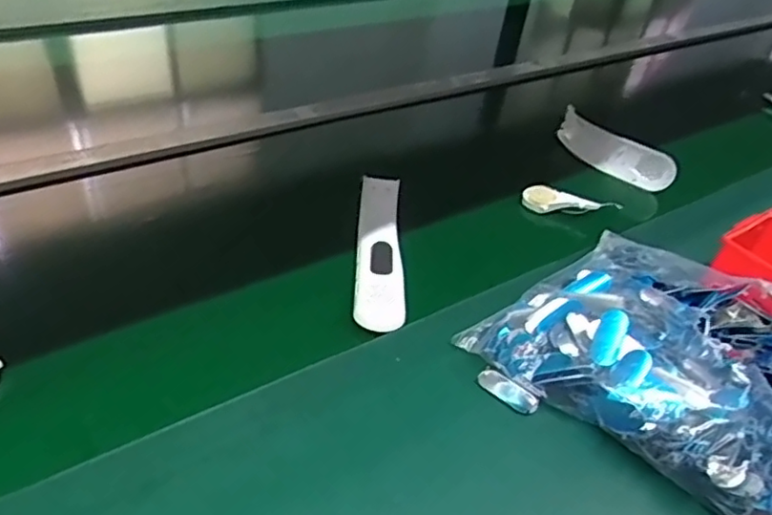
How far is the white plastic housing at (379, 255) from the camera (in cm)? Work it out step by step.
Endpoints: (387, 179), (378, 334)
Physical size ≈ 16.6 cm
Size in the image = √((387 - 378)² + (334 - 179)²) = 155 px
Focal length ≈ 620 px
Distance = focal length × physical size / size in the image = 620 × 16.6 / 155 = 66.4 cm
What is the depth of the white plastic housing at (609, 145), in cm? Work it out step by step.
Endpoints: (560, 124), (673, 183)
Physical size ≈ 18.8 cm
Size in the image = √((673 - 560)² + (183 - 124)²) = 127 px
Distance = focal length × physical size / size in the image = 620 × 18.8 / 127 = 91.8 cm
